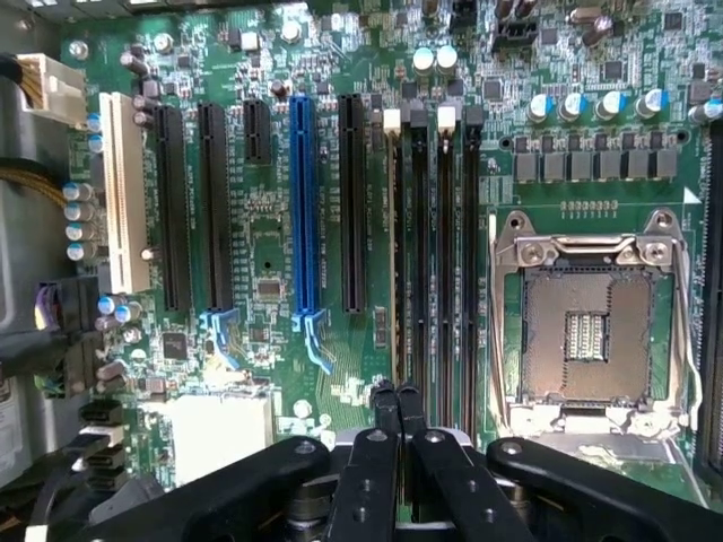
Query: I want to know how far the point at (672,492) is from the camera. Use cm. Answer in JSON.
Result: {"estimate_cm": 18.4}
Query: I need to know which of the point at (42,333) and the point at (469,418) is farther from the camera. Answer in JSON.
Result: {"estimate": "point at (469,418)"}
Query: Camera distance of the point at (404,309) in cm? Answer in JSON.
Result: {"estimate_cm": 19.0}
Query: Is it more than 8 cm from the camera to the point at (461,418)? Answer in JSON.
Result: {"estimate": true}
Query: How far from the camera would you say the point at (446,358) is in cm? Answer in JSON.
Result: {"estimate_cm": 18.9}
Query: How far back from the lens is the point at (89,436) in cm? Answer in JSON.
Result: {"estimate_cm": 20.7}
